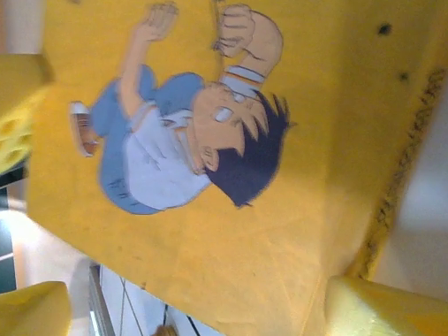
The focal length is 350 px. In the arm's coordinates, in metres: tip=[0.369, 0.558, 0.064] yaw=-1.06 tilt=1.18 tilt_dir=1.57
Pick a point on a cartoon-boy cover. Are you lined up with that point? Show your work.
Cartoon-boy cover: pixel (197, 129)
Going straight down, the gripper lands at: (283, 280)
Gap right in the picture: about -0.021 m
Gap up in the picture: about 0.047 m
Picture right, in the arm's axes = (cos(yaw), sin(yaw)) = (cos(-1.06), sin(-1.06)) = (0.489, -0.872)
Picture up, in the arm's axes = (-sin(yaw), cos(yaw)) = (0.872, 0.489)
Move = gap right * picture right + gap up * picture up = -0.021 * (0.489, -0.872) + 0.047 * (0.872, 0.489) = (0.031, 0.041) m
Target = tip + move = (0.369, 0.558) + (0.031, 0.041) = (0.400, 0.599) m
Distance to move = sqrt(0.031^2 + 0.041^2) = 0.051 m
Lined up (within 0.02 m)? 0.051 >= 0.02, so no
